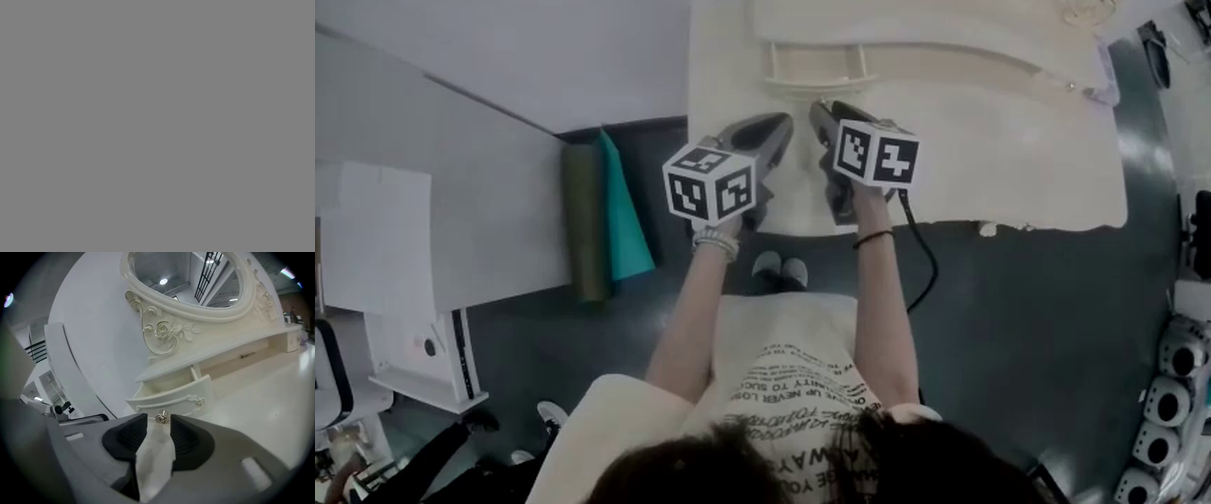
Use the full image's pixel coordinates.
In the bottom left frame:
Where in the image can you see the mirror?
(187,271)

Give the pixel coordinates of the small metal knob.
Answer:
(162, 418)

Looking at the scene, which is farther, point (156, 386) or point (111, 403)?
point (111, 403)

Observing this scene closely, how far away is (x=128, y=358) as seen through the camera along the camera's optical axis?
0.375m

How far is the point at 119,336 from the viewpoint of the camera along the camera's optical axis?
327 mm

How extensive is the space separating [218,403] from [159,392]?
160mm

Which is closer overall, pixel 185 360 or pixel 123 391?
pixel 185 360

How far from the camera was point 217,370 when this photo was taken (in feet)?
0.678

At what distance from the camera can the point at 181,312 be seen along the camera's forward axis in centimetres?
18.4

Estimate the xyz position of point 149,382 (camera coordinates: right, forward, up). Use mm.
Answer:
(-25, 215, -15)

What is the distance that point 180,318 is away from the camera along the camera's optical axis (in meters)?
0.205

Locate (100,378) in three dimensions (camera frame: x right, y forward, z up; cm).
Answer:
(-48.4, 53.7, -0.4)

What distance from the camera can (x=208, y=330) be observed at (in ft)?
0.643

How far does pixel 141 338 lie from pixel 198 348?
0.242 meters

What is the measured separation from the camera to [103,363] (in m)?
0.443

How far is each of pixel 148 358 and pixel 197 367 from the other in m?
0.214

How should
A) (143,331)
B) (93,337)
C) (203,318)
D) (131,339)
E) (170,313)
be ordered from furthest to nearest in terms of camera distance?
(93,337), (131,339), (143,331), (170,313), (203,318)

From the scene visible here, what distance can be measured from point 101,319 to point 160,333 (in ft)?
1.280

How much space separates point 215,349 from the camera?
0.415 feet
